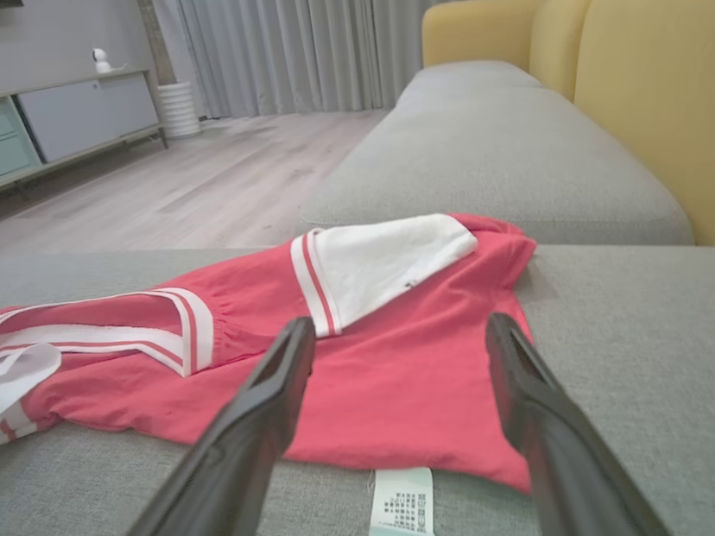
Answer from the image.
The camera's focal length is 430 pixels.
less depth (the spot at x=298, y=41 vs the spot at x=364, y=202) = the spot at x=364, y=202
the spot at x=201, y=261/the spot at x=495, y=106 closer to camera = the spot at x=201, y=261
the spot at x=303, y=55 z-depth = 3.59 metres
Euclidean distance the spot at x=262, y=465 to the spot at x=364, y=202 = 0.55 metres
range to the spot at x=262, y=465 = 0.08 metres
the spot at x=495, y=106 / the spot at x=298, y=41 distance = 2.98 metres
